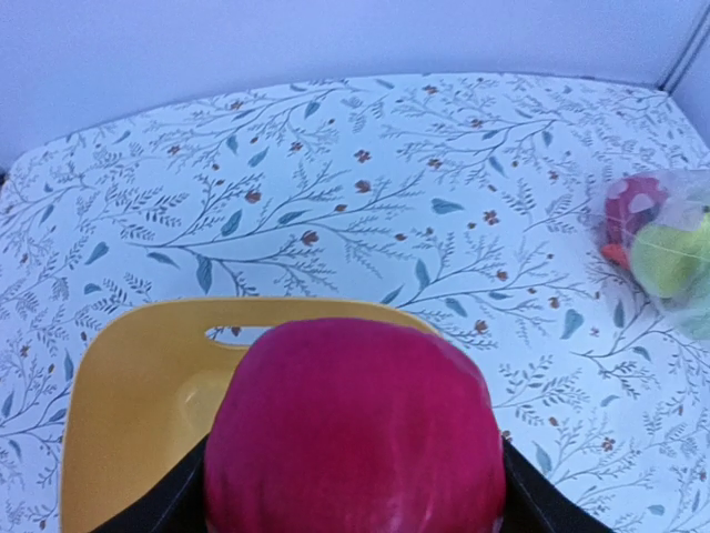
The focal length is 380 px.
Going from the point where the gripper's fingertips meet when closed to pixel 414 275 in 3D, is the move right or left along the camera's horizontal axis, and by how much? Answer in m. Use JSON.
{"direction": "right", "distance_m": 0.053}

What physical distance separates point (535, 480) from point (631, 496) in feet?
0.99

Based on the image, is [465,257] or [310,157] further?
[310,157]

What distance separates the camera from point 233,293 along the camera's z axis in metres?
0.31

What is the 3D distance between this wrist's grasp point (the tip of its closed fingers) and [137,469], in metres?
0.20

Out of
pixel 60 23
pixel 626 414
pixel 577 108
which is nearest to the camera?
pixel 626 414

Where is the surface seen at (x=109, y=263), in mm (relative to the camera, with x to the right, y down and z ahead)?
(-238, 2, 321)

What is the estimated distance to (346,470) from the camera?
0.06 meters

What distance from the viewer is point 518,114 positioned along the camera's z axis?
414 millimetres

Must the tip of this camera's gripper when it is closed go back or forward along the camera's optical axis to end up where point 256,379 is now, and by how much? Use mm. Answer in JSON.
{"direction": "back", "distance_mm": 18}

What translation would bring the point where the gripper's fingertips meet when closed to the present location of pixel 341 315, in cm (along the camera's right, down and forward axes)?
(-0.6, -2.4, 9.7)

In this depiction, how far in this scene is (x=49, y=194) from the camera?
1.189 ft

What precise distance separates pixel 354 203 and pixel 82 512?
321 mm

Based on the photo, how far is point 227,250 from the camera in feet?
1.07

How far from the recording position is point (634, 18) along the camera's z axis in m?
0.38

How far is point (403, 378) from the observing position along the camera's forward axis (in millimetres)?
72

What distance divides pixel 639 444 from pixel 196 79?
617 millimetres

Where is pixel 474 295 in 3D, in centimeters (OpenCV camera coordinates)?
(10.4, 2.9, 30.9)

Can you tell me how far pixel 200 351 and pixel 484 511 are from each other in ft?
0.70

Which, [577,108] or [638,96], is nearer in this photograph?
[577,108]

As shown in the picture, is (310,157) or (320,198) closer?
(320,198)

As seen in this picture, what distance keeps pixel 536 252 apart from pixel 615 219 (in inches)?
3.48

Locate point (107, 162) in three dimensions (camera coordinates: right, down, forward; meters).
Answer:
(-0.295, -0.119, 0.381)

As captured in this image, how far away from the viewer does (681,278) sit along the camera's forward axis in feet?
0.75

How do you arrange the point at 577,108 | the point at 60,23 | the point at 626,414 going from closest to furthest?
the point at 626,414
the point at 60,23
the point at 577,108

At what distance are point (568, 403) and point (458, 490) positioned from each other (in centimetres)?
27.0

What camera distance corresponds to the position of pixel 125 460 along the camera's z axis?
19.0 centimetres
